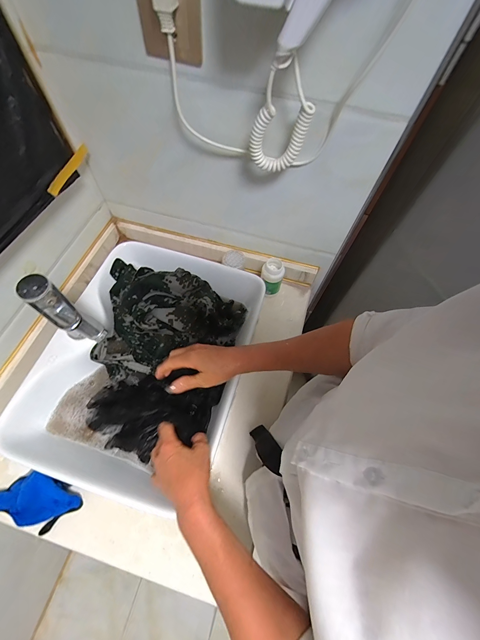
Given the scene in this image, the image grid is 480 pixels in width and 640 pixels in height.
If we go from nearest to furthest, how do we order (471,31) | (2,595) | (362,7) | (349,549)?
(349,549) < (362,7) < (471,31) < (2,595)

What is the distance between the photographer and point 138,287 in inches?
20.63

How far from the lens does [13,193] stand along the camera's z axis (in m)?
0.457

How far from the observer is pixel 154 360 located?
1.917 ft

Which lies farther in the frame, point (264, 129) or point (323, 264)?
point (323, 264)

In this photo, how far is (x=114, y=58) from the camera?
0.437 m

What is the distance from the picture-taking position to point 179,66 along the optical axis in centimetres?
40.9

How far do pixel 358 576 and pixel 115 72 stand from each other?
27.20 inches

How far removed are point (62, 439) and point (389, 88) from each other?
880 mm

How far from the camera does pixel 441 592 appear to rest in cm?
15.3

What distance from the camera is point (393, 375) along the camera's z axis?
266 mm

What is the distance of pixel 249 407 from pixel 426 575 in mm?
514

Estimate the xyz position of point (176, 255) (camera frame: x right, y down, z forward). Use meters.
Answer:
(-0.147, -0.149, 0.651)

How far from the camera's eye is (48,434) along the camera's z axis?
52.5 cm

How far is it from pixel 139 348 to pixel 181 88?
0.441m

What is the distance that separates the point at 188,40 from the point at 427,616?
618mm

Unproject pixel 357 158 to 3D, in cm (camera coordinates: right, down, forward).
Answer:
(19.7, -27.2, 47.4)

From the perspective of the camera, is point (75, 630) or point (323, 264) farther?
point (75, 630)

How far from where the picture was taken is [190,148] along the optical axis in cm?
53.3

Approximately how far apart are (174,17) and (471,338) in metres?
0.512

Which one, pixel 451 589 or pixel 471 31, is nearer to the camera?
pixel 451 589

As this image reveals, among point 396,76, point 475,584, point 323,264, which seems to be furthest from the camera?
point 323,264

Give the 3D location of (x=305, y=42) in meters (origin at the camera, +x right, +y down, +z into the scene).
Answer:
(0.107, -0.450, 0.456)
